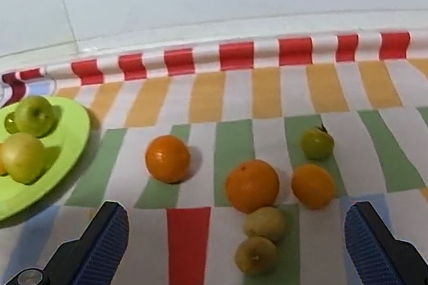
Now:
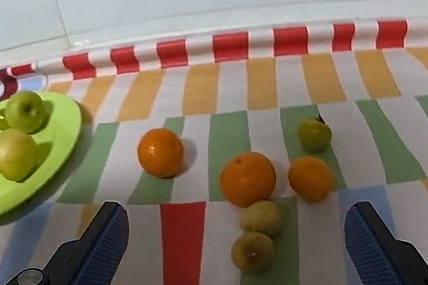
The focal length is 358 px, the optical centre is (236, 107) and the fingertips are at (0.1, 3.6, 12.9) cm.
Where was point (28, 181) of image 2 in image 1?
[37, 184]
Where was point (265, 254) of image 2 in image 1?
[268, 258]
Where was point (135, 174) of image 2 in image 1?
[142, 180]
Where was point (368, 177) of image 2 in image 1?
[368, 185]
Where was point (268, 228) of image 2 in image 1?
[271, 233]
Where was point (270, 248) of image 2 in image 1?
[273, 253]
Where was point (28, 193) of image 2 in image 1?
[36, 196]
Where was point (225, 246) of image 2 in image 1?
[229, 250]
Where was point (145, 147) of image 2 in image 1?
[152, 154]
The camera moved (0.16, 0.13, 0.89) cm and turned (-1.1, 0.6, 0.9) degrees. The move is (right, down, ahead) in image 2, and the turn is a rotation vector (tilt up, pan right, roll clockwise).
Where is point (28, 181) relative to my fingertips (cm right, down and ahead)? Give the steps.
In image 1: (37, 184)
Lens distortion: too large to triangulate
Estimated depth ≈ 29.2 cm
Right of the camera ≈ -19.7 cm
Down from the camera ≈ 6.9 cm
Offset = (right, down, depth) - fingertips = (-19.7, 6.9, 29.2) - (0.1, 3.6, 12.9) = (-19.8, 3.3, 16.3) cm
Between the fingers? no
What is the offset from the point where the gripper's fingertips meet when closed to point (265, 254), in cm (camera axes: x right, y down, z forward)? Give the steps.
In image 1: (268, 258)
Lens distortion: too large to triangulate
Estimated depth ≈ 20.5 cm
Right of the camera ≈ 1.7 cm
Down from the camera ≈ 8.9 cm
Offset = (right, down, depth) - fingertips = (1.7, 8.9, 20.5) - (0.1, 3.6, 12.9) = (1.6, 5.3, 7.6) cm
Between the fingers? no
